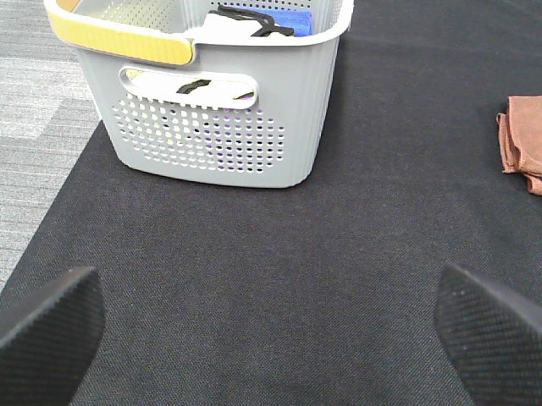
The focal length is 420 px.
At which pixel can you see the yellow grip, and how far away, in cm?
(118, 38), 32.4 centimeters
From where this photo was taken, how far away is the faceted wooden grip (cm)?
I can't spot any faceted wooden grip.
